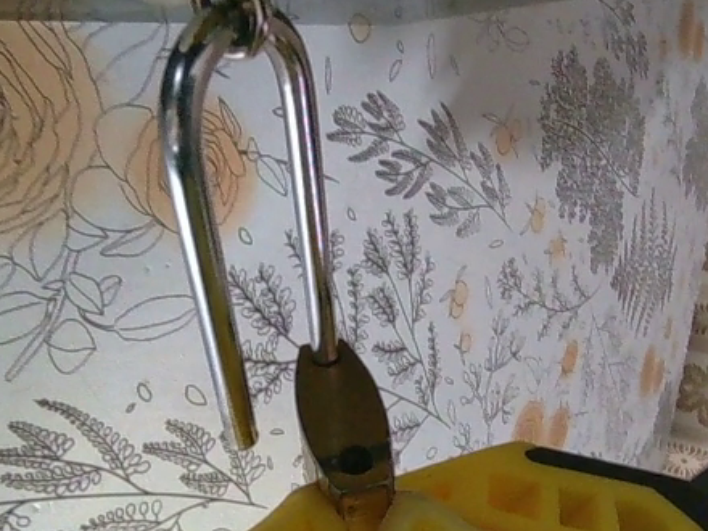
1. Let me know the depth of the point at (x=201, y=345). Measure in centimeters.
13.6 cm.
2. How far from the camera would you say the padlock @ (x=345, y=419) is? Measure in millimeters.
93 mm.
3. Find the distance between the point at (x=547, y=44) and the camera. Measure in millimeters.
256 mm.
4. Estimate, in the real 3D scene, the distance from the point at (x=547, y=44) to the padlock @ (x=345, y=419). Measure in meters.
0.212 m.
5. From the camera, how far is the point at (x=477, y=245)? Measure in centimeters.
22.9 cm.
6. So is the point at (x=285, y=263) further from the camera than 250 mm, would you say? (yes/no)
No.
